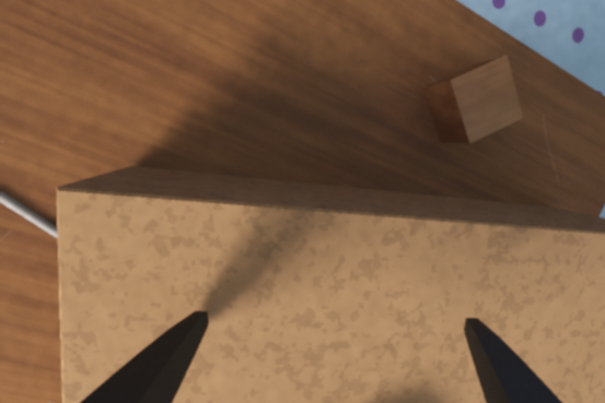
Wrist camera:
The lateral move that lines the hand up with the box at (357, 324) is 0.006 m to the right.
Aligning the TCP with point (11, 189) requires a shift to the left.
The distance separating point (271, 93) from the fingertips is 0.127 m.
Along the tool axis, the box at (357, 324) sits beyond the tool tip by 0.013 m.
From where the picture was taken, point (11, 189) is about 0.185 m away.
